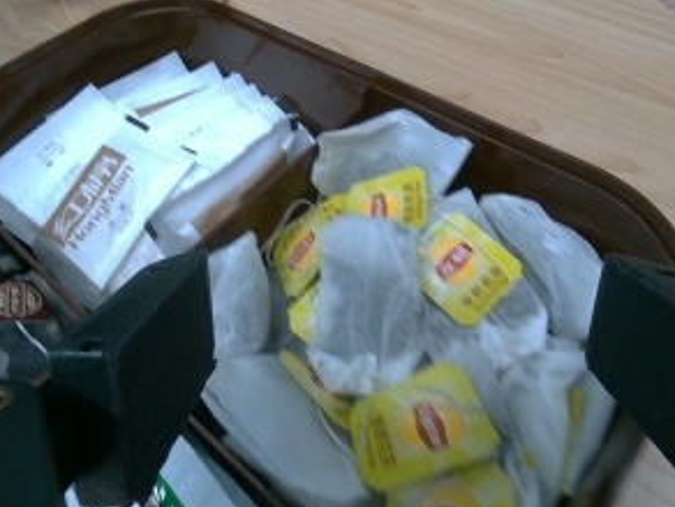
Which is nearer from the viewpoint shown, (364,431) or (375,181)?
(364,431)

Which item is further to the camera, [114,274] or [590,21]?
[590,21]

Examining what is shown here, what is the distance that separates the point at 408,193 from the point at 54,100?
16.6 cm

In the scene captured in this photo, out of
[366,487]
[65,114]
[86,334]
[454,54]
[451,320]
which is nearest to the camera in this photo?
[86,334]

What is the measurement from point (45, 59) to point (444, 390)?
8.29 inches

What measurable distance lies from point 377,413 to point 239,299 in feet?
0.176

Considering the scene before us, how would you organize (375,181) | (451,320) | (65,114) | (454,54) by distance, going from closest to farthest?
(451,320)
(375,181)
(65,114)
(454,54)

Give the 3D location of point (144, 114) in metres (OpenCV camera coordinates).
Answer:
(-0.087, -0.062, 0.228)

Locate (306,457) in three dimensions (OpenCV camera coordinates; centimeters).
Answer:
(-0.7, 4.6, 11.2)

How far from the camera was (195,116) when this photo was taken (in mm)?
230

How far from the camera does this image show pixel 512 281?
155 mm

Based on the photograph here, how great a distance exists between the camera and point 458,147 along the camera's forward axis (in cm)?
16.5

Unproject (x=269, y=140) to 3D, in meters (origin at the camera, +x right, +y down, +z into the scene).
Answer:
(-0.024, -0.040, 0.180)

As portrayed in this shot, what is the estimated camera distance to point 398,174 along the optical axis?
17.5 centimetres

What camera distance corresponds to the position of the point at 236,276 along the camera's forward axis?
15.1 centimetres

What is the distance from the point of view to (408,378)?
0.127 m

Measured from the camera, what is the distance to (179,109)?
231mm

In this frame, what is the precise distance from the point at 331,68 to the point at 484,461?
0.485ft

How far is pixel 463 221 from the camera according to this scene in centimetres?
16.4

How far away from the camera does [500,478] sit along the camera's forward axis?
108 millimetres

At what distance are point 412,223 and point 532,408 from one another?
6.6cm

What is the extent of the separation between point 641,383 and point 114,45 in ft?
0.799

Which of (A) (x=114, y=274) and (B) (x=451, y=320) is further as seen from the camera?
(A) (x=114, y=274)
